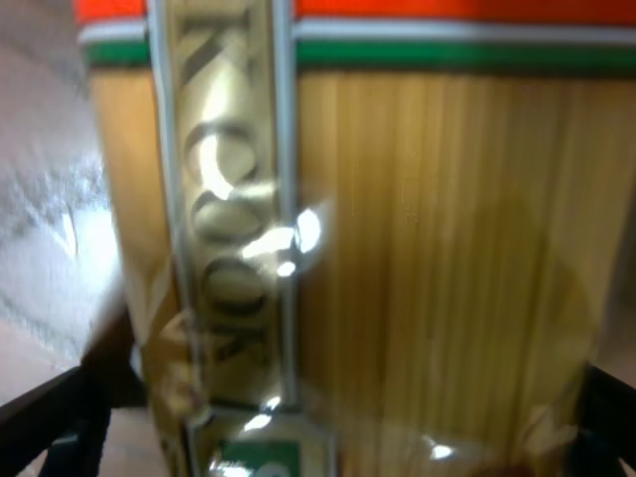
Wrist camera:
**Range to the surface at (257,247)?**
roughly 0.057 meters

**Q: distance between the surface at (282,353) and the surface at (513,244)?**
roughly 0.036 meters

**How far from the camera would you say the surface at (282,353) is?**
roughly 0.062 meters

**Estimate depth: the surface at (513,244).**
roughly 0.059 meters

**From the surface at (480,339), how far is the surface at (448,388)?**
roughly 0.009 meters

